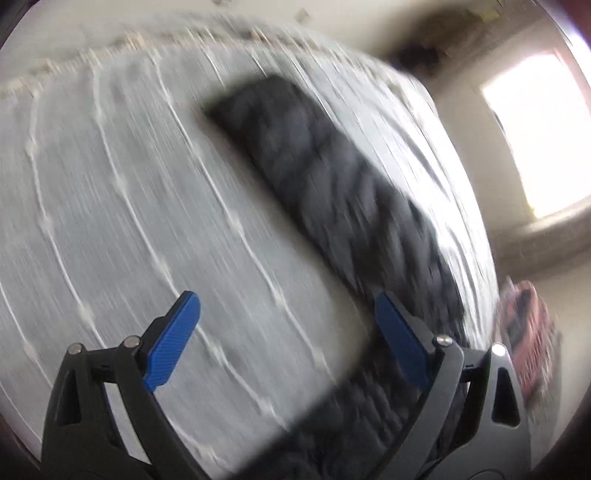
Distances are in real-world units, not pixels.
How far apart, point to point, are point (379, 346) and point (443, 220)?
About 39.6 centimetres.
Where along the depth axis is point (265, 97), counting from the camera?
About 20.3 centimetres.
Please report the distance between the lens and point (296, 422).
About 15.9 centimetres.
Find the depth of point (443, 220).
About 46.3 centimetres.
Please report the distance between the lens and point (340, 98).
About 34.4 centimetres.
I need the actual distance from point (166, 59) to point (340, 98), not the on-screen one.
About 29.2 centimetres.
Is the camera closer to point (166, 59) than to point (413, 147)? Answer yes or no.
Yes.
